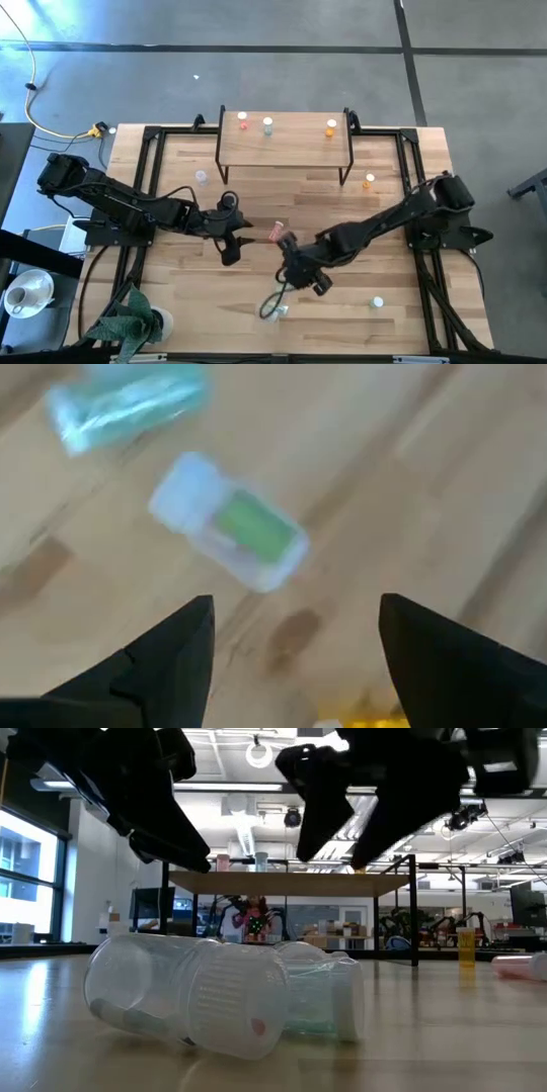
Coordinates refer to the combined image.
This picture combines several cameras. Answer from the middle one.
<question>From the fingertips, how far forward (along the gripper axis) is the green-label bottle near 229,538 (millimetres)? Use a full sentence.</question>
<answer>The approach depth from the fingertips to the green-label bottle near 229,538 is about 57 millimeters.</answer>
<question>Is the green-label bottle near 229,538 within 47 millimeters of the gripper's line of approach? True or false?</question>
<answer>True.</answer>
